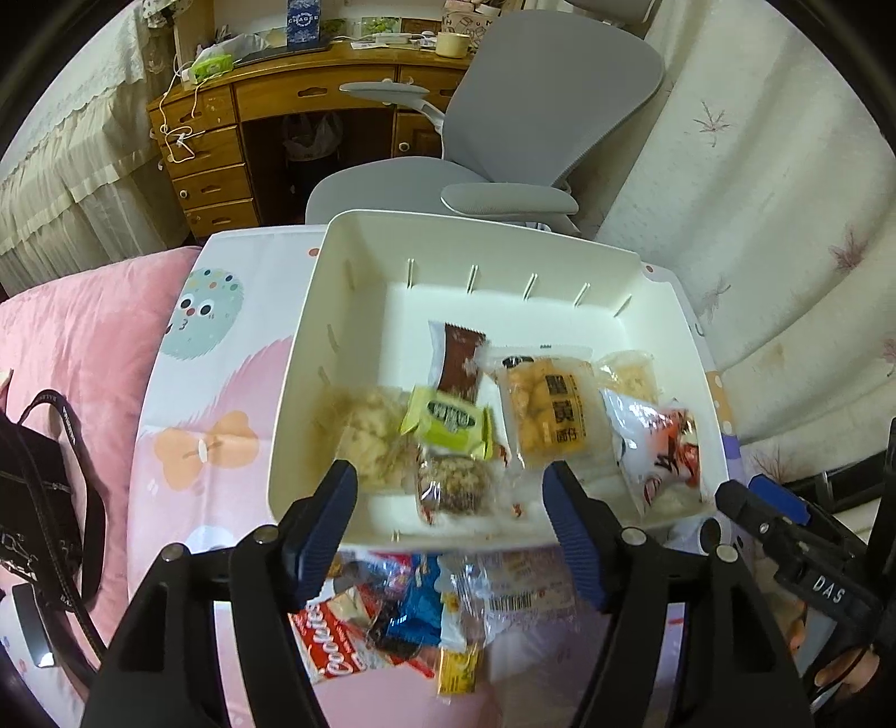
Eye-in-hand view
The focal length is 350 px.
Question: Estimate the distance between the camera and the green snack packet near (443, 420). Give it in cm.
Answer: That's 24.4 cm.

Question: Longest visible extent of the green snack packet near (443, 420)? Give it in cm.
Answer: Around 6.5 cm long.

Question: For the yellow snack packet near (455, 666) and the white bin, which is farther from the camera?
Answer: I think the white bin.

